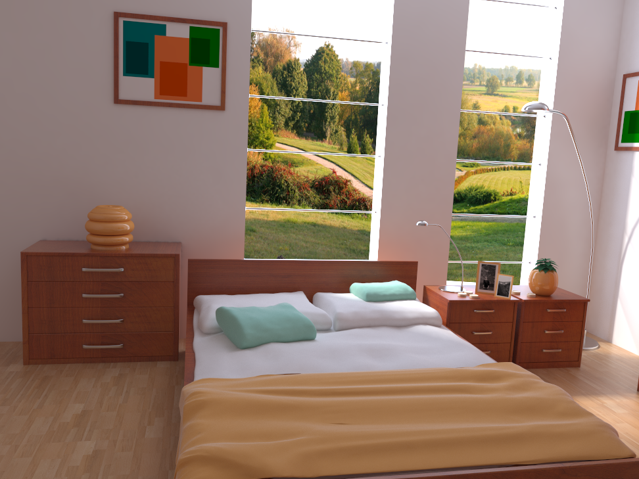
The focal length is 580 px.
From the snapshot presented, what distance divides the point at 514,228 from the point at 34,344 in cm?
456

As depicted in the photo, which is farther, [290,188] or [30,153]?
[290,188]

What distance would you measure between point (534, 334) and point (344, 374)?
1.64 metres

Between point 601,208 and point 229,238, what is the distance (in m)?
2.66

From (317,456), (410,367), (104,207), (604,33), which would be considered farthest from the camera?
(604,33)

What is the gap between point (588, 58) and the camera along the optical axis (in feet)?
13.2

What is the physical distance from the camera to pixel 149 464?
7.31 ft

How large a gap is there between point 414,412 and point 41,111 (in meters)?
2.69

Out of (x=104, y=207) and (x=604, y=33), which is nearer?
(x=104, y=207)

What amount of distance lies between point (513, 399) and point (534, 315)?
1.41 metres

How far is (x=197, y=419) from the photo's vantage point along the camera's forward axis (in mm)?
1922

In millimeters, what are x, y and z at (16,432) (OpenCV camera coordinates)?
(-1257, 801, 2415)

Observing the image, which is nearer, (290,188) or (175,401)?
(175,401)

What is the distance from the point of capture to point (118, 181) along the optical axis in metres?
3.49

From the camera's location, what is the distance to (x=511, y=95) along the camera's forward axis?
5.78m

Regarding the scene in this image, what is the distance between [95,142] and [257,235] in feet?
8.35

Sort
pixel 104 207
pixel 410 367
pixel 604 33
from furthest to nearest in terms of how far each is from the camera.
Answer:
pixel 604 33, pixel 104 207, pixel 410 367

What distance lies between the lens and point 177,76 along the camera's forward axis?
3.47 metres

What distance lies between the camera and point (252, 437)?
5.94 feet

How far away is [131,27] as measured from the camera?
11.1 feet

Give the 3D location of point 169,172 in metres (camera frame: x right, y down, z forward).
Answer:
(-0.91, -0.41, 3.55)

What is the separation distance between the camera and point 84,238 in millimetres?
3501

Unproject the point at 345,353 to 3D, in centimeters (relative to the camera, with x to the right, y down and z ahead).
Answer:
(12, 51, 264)
